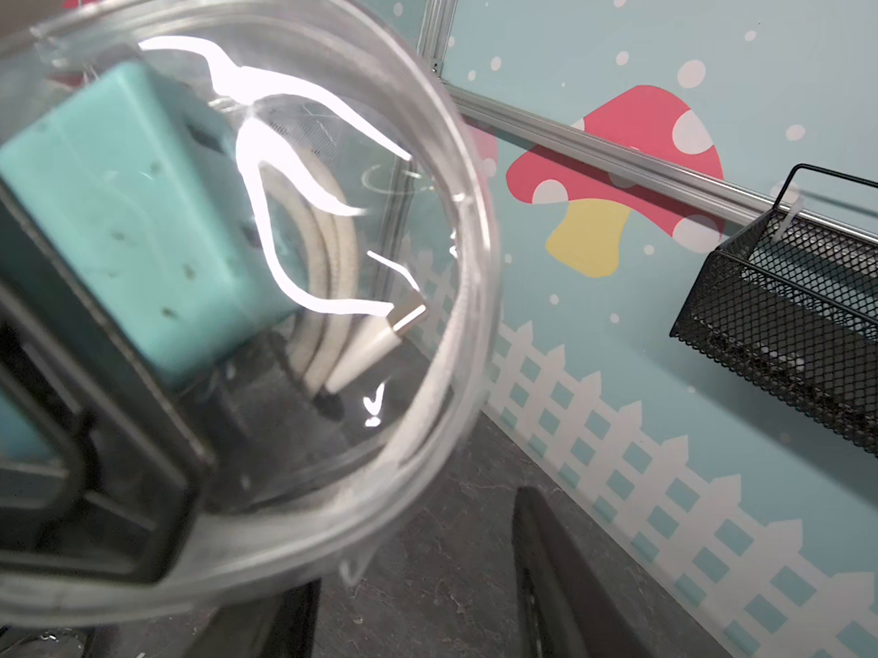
Does the robot need to move its hand up or down, as its camera sees things, to point at the teal cube charger at column 123, row 177?
up
How much do the fingers need to go left or right to get in line with the teal cube charger at column 123, row 177? In millimeters, please. Count right as positive.
-39
How far does the teal cube charger at column 123, row 177 lie from the point of view of this shot? In millimeters, please.
59
